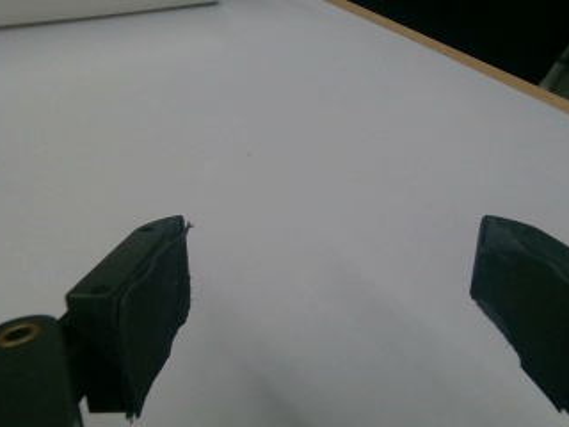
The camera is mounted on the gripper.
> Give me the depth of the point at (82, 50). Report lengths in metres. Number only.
0.292
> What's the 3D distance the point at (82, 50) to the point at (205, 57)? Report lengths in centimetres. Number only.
9.0
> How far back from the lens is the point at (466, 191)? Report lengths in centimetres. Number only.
24.3
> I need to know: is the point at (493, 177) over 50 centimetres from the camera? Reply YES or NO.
NO
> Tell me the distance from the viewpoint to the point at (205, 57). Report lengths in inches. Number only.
12.4
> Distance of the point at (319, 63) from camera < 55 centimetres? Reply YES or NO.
YES
